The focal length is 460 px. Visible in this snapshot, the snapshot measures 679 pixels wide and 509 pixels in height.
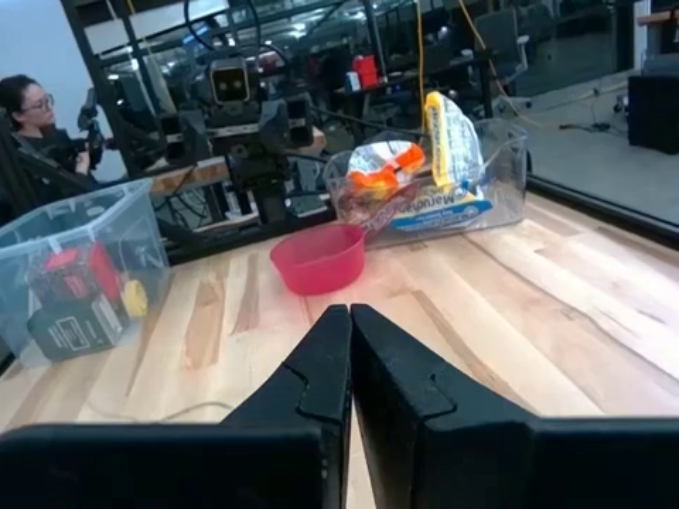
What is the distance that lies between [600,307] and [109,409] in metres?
0.441

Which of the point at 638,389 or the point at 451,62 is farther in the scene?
the point at 451,62

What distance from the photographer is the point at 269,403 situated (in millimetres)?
62

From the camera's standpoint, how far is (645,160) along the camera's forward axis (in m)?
3.047

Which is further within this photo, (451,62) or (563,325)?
(451,62)

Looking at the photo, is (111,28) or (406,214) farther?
(111,28)

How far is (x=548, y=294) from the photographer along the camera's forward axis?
43.0 cm

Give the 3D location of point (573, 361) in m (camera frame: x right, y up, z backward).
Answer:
(0.170, -0.078, -0.344)

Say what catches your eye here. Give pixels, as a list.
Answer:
- bowl (318,260)
- person (24,105)

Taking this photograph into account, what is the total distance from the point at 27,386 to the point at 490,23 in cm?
507.5

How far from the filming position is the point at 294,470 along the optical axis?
3.4cm

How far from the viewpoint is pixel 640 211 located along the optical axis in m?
0.512

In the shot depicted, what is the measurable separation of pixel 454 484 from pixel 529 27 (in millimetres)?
5603

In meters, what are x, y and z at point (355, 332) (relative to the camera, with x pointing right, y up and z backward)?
(0.003, -0.015, -0.091)

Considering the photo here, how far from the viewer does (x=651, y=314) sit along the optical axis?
373 millimetres

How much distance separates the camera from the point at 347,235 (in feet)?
1.964

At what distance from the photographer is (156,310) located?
59.9cm

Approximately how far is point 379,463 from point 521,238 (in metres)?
0.515
